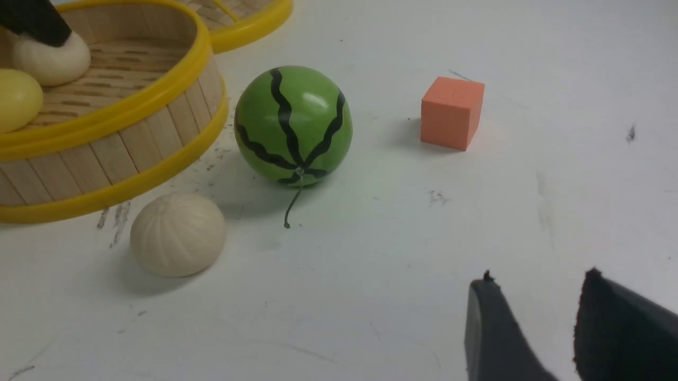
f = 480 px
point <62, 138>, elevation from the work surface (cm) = 5.8
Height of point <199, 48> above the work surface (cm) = 6.3
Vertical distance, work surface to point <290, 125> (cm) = 5.9
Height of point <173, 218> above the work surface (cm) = 3.6
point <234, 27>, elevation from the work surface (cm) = 1.9
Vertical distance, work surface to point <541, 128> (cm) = 0.0
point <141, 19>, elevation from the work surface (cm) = 4.7
